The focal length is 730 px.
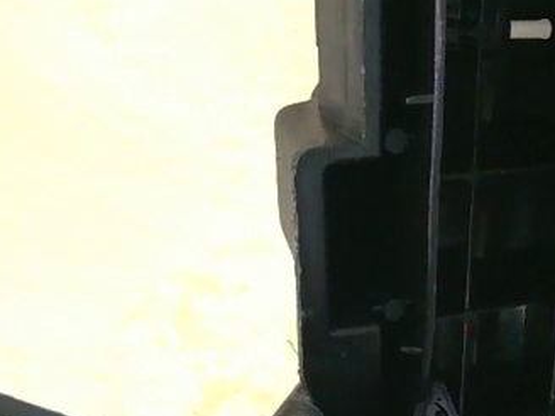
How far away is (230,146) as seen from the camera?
377 mm

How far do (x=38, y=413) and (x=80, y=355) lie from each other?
73 millimetres

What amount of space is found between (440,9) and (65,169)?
336mm

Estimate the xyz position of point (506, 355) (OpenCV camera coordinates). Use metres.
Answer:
(0.053, 0.034, 0.163)

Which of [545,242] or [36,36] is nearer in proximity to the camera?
[545,242]

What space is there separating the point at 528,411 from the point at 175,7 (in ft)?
0.88

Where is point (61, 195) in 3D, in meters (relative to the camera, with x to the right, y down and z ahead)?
(-0.115, -0.006, 0.427)

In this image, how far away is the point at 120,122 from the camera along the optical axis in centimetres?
39.7

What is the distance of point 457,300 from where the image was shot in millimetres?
157

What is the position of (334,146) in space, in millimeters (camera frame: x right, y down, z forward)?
(10, -10, 124)

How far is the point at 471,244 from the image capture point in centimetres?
15.7

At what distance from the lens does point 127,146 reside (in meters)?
0.40

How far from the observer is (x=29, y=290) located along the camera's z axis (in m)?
0.46

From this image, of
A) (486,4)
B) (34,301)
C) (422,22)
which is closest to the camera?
(422,22)

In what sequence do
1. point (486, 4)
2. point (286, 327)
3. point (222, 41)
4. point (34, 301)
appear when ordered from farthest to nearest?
point (34, 301)
point (286, 327)
point (222, 41)
point (486, 4)

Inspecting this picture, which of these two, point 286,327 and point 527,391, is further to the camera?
point 286,327

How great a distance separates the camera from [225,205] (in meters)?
0.39

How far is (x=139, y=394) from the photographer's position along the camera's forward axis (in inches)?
17.84

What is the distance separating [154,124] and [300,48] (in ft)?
0.29

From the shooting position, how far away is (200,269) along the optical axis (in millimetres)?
408

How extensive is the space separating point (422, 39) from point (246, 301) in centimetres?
29.9

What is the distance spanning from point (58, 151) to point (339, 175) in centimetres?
32.1

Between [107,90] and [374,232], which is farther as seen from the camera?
[107,90]
